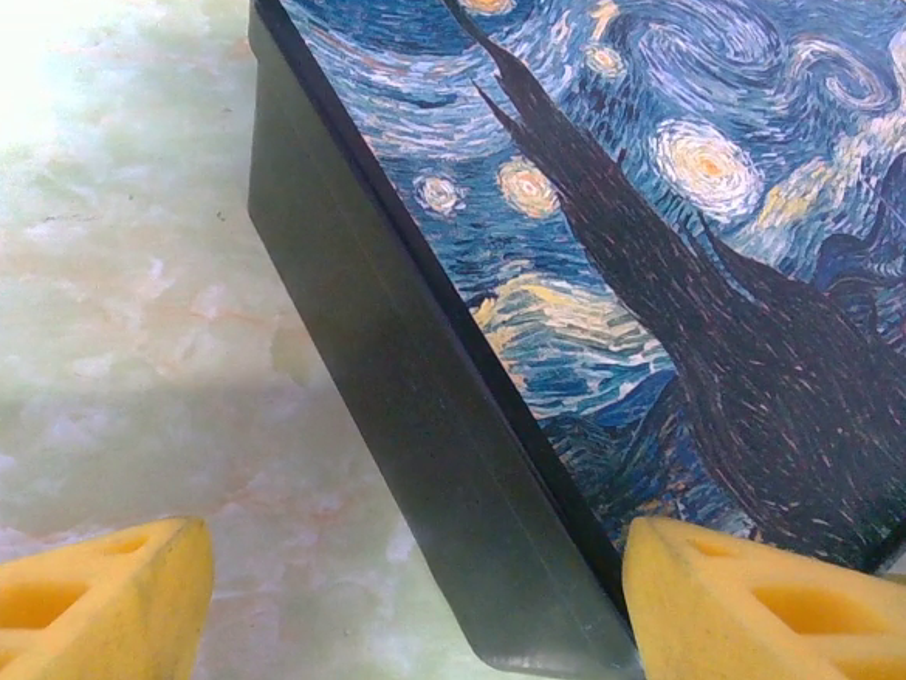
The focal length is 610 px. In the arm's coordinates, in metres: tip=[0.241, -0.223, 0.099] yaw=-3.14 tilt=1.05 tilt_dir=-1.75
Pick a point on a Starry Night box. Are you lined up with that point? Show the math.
Starry Night box: at (576, 195)
Going straight down, the gripper lands at: (326, 573)
Gap right in the picture ≈ 0.035 m
Gap up in the picture ≈ 0.070 m
Picture right, in the arm's axes = (cos(yaw), sin(yaw)) = (cos(-3.14), sin(-3.14)) = (-1.000, -0.002)
Picture up, in the arm's axes = (-sin(yaw), cos(yaw)) = (0.002, -1.000)
Move = gap right × picture right + gap up × picture up = 0.035 × (-1.000, -0.002) + 0.070 × (0.002, -1.000) = (-0.035, -0.070) m
Goal = tip + move = (0.241, -0.223) + (-0.035, -0.070) = (0.206, -0.293) m
Distance to move = √((-0.035)² + (-0.070)²) = 0.078 m
Lined up (within 0.02 m)? 0.078 ≥ 0.02, so no
